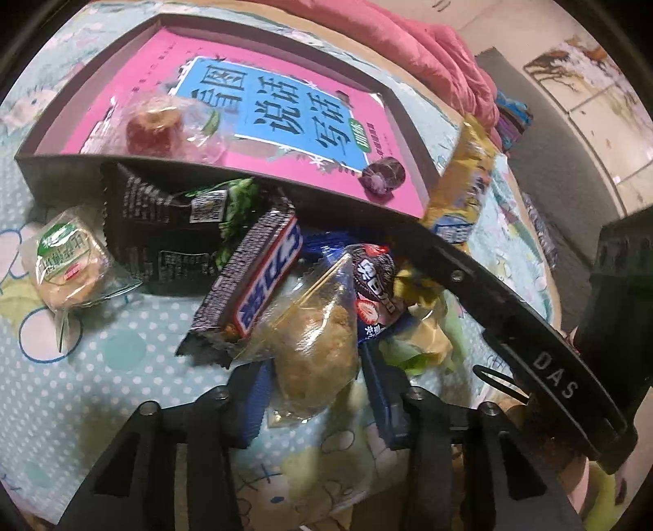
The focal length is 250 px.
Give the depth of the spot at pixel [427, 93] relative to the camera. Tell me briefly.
It's about 509 mm away.
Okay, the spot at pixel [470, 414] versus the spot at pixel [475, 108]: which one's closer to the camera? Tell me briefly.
The spot at pixel [470, 414], it seems.
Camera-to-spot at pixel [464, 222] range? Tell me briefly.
Close to 109 mm.
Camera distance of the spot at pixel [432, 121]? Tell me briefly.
Somewhere near 362 mm.
